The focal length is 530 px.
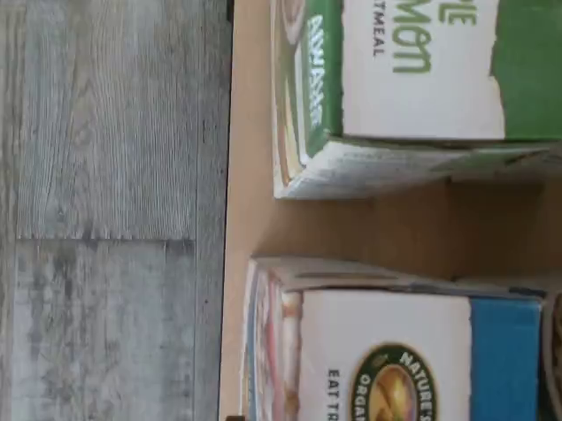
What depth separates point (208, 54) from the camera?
0.42 m

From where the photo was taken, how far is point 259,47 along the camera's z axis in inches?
13.22

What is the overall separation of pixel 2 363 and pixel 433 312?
14.51 inches

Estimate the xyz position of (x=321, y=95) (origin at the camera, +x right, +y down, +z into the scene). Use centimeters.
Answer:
(1.0, -2.9, 13.5)

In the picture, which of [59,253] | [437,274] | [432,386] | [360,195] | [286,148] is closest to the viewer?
[432,386]

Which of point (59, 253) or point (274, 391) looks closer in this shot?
point (274, 391)

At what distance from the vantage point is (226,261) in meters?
0.33

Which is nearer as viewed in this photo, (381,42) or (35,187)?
(381,42)

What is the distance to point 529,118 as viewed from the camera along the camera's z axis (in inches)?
5.31

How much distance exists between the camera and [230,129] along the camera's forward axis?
0.34 meters

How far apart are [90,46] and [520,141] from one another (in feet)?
1.19

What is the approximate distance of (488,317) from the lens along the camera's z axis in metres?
0.13

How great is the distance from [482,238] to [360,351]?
0.23 m

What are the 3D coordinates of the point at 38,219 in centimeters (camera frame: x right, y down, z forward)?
(-18.0, 0.7, 40.2)

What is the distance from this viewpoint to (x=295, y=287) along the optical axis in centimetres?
13.0

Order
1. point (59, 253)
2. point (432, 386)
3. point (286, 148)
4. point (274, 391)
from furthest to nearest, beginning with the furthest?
point (59, 253)
point (286, 148)
point (274, 391)
point (432, 386)

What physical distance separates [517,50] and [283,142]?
11.4 cm

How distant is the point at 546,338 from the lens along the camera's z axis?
8.77 inches

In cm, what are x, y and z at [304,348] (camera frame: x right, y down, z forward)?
(0.6, 3.3, 12.6)

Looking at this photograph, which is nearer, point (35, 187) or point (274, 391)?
point (274, 391)

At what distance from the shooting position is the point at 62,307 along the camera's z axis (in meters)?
0.40

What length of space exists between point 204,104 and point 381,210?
0.17m
